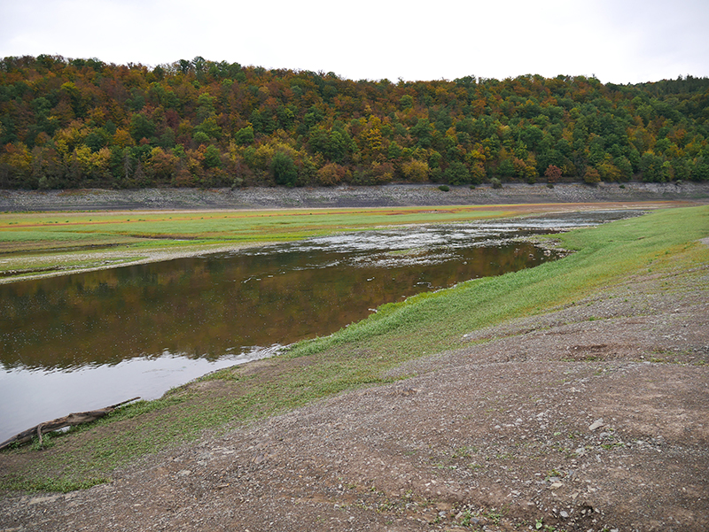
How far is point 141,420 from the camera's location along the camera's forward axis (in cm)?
1055

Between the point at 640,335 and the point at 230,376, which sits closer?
the point at 640,335

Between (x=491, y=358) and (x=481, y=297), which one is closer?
(x=491, y=358)

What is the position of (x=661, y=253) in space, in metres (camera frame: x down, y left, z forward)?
(-0.63, -15.53, 21.92)

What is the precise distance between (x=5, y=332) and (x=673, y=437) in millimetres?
23744

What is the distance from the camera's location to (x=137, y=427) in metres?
10.0

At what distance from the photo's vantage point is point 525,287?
20641 millimetres

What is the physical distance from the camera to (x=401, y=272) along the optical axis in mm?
29250

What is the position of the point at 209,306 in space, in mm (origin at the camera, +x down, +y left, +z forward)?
(2108, 7494, 22422)

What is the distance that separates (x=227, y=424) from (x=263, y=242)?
132 feet

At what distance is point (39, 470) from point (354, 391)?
656 cm

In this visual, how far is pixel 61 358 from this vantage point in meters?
15.6

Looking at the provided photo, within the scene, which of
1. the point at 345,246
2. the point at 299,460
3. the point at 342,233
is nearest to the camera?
the point at 299,460

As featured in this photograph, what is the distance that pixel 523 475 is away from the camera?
5887 mm

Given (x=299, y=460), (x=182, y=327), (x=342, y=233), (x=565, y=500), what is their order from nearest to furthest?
(x=565, y=500) < (x=299, y=460) < (x=182, y=327) < (x=342, y=233)

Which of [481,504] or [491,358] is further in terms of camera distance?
[491,358]

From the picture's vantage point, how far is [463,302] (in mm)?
19016

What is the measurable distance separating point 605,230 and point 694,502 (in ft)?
145

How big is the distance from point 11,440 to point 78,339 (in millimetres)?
9169

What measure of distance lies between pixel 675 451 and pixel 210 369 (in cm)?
1239

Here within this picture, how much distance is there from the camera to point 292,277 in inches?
1145

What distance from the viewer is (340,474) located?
6773 mm

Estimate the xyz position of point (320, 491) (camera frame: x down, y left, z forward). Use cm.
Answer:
(336, 51, 645)
